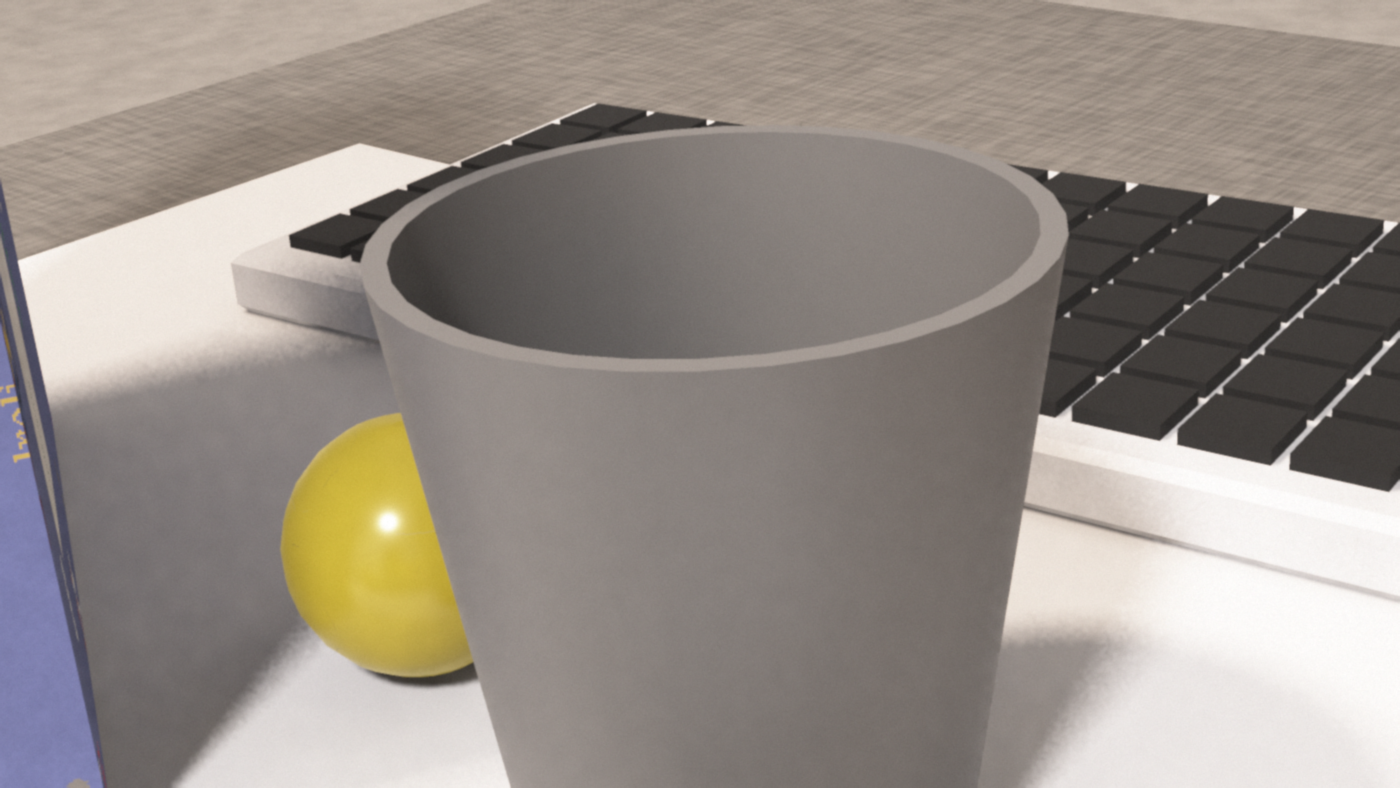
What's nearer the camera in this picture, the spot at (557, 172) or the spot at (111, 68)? The spot at (557, 172)
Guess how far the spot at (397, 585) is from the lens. 0.284 m
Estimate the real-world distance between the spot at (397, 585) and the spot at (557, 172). 0.067 m
